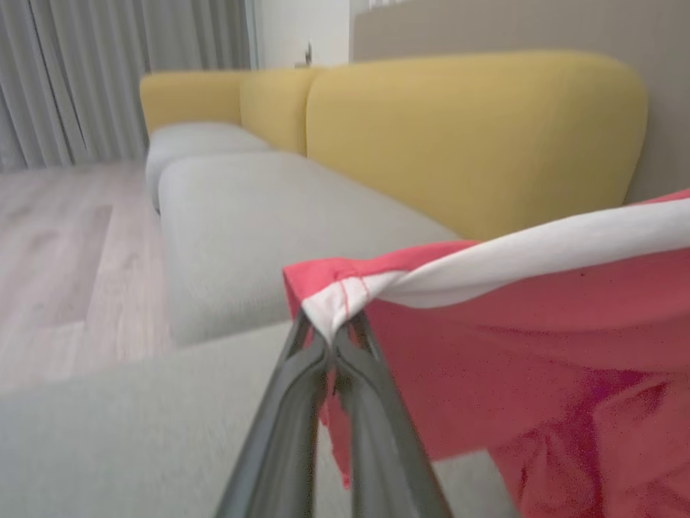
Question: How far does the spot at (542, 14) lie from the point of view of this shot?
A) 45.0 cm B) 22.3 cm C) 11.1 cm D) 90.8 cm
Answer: D

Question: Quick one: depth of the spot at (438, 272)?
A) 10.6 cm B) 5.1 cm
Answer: A

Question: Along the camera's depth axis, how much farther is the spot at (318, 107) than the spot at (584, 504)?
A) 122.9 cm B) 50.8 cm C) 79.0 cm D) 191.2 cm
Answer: A

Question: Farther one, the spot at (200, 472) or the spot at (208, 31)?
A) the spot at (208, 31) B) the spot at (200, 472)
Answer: A

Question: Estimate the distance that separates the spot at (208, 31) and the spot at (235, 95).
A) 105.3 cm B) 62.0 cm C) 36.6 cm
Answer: A

